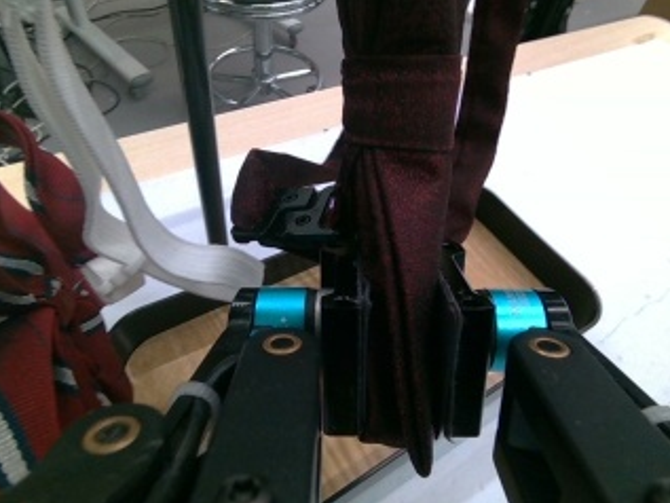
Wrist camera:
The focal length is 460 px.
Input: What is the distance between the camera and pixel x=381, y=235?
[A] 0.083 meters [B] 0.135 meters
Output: [A]
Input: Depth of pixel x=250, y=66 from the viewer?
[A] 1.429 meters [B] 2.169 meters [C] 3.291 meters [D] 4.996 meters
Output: [A]
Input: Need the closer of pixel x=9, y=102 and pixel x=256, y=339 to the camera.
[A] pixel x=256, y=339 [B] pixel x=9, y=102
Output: [A]
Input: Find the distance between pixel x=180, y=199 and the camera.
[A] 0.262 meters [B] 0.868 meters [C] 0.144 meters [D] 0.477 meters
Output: [A]
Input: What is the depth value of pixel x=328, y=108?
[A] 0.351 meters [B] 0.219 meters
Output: [A]
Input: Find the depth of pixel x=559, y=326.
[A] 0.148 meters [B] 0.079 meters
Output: [B]
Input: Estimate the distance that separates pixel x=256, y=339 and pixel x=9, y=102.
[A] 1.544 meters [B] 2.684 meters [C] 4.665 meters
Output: [A]
